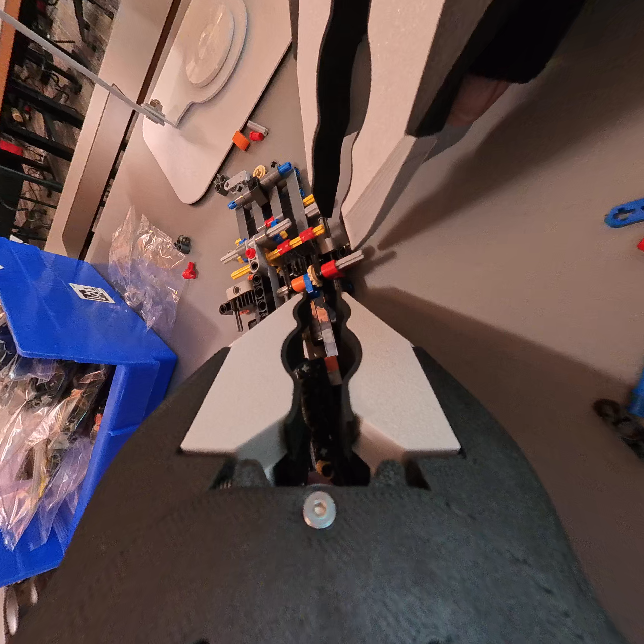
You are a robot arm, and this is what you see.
Prompt: Depth reading at pixel column 73, row 29?
Response: The distance from the camera to pixel column 73, row 29 comes out to 2791 mm.

Prompt: i need the depth for pixel column 209, row 237
Response: The scene depth at pixel column 209, row 237 is 236 mm.

Prompt: What is the depth value of pixel column 391, row 32?
Response: From the lens, pixel column 391, row 32 is about 74 mm away.

Prompt: How do pixel column 244, row 503 and pixel column 582, row 66 compare, which is closer to the camera?
Response: Between pixel column 244, row 503 and pixel column 582, row 66, the lens is nearest to pixel column 244, row 503.

